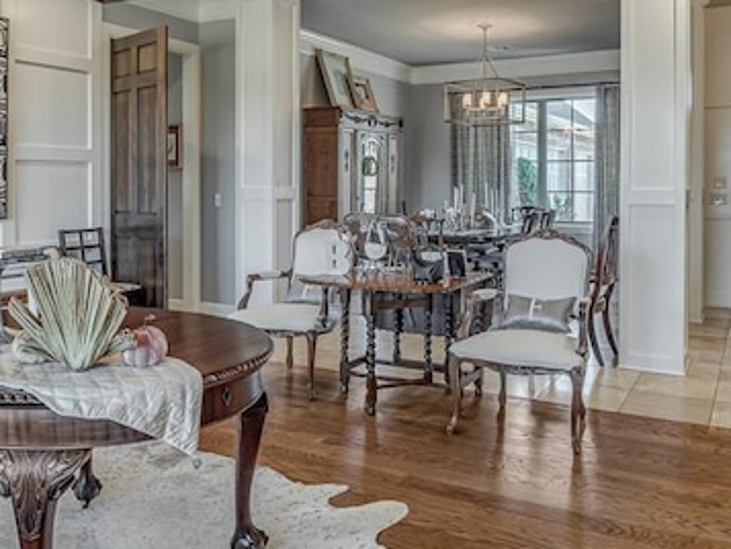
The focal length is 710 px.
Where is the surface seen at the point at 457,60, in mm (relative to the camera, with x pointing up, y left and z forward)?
(3027, -1301, 9658)

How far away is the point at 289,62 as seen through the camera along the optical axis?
20.3ft

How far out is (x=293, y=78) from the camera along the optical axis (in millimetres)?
6231

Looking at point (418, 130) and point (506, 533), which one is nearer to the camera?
point (506, 533)

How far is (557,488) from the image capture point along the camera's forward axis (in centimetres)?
302

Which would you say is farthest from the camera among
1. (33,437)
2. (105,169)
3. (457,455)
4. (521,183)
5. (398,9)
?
(521,183)

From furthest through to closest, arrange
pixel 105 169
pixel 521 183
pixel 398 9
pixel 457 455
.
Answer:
pixel 521 183, pixel 398 9, pixel 105 169, pixel 457 455

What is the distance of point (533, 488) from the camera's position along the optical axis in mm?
3015

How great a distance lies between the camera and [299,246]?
4667 mm

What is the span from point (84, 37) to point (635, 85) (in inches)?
161

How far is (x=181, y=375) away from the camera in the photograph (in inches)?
71.7

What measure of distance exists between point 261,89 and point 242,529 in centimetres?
444

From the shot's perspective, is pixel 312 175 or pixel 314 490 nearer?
pixel 314 490

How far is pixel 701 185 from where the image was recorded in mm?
6700

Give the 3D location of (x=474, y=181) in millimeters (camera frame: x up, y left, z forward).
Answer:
(1332, -1530, 9834)

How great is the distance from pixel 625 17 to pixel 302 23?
3.99 metres

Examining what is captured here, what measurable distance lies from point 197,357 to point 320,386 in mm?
2482

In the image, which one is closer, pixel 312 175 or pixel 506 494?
pixel 506 494

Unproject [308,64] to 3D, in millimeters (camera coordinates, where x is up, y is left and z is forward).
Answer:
(2452, 666, 7992)

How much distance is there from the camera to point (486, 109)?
7895 mm

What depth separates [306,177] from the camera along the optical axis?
7.70 m

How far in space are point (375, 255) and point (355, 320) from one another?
7.64ft

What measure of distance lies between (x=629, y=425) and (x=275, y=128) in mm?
3783
